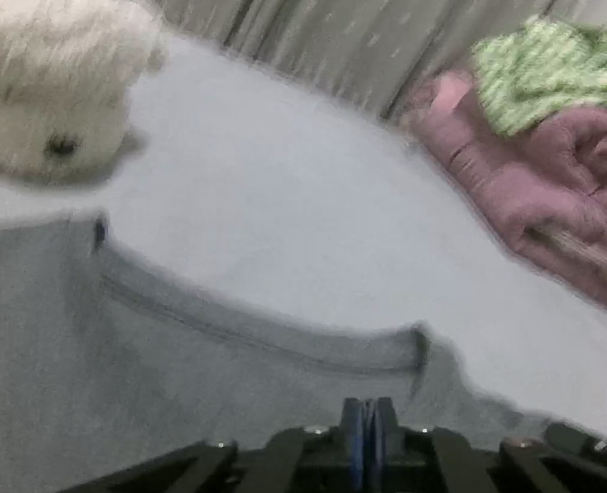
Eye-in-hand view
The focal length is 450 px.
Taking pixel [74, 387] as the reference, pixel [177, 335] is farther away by 4.7 centimetres.
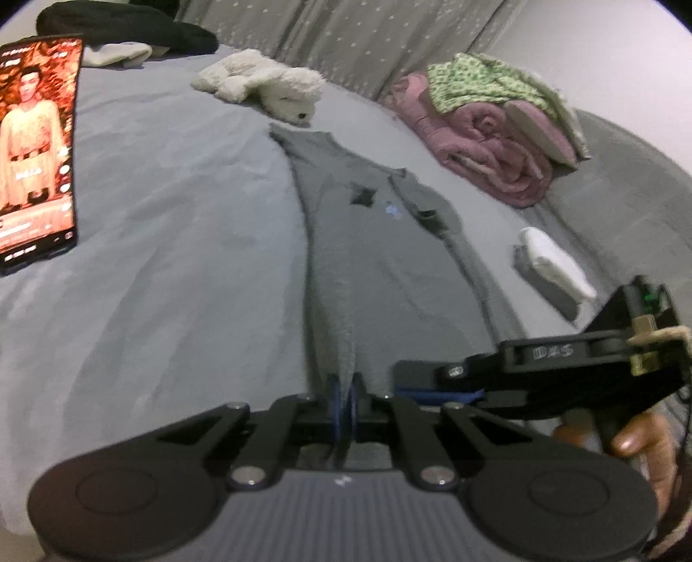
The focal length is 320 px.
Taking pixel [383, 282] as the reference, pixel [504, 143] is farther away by 61.3 centimetres.
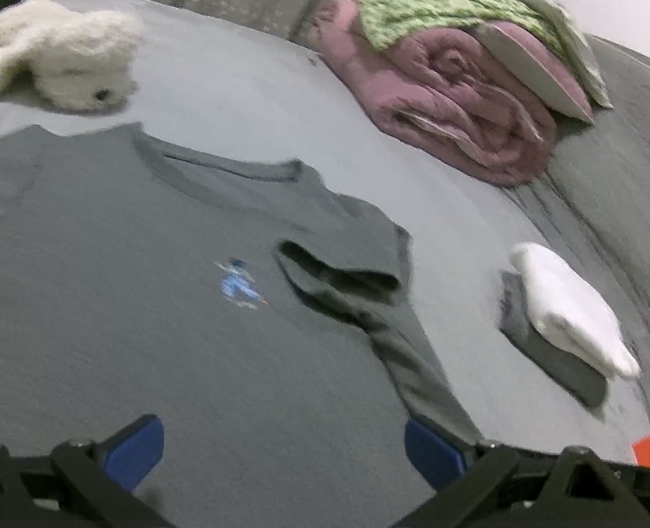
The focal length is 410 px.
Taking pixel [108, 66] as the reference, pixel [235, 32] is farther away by 64.9 centimetres.
